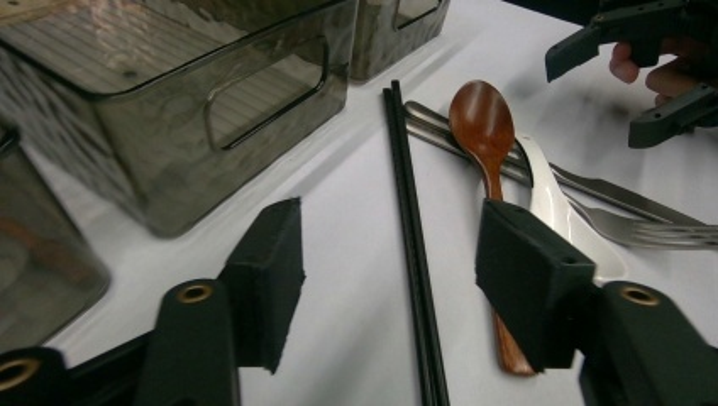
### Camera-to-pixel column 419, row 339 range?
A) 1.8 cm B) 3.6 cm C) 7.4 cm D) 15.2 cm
D)

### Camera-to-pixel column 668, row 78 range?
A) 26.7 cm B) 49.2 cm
A)

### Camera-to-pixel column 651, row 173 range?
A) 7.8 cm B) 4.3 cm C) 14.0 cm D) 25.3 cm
D)

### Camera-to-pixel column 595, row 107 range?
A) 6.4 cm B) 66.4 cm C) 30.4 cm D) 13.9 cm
C)

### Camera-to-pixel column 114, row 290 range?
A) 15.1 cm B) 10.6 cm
A)

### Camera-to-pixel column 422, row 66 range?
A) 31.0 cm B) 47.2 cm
A)

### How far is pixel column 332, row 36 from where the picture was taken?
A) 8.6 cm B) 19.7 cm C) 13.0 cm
B)

